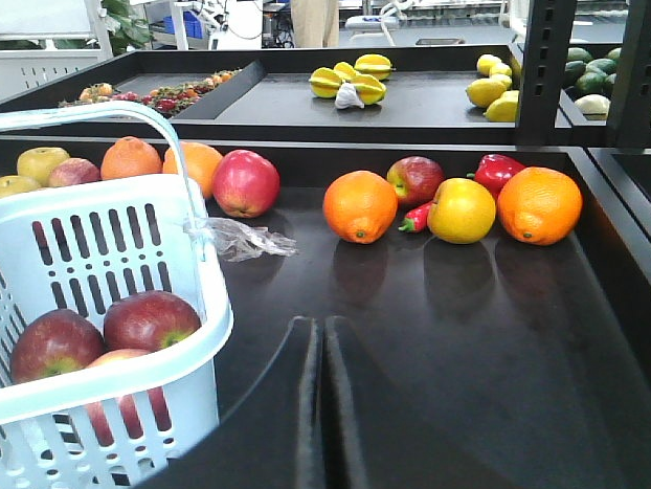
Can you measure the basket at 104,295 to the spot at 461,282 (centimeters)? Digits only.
38.2
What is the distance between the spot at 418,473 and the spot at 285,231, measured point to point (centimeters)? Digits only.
65.9
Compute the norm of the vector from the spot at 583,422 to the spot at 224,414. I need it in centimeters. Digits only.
28.9
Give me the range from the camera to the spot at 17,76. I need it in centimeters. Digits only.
165.3
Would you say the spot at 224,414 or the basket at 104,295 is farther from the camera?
basket at 104,295
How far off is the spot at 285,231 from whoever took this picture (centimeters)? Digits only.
71.7
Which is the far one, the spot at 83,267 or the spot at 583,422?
spot at 83,267
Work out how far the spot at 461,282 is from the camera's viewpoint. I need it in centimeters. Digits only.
59.4
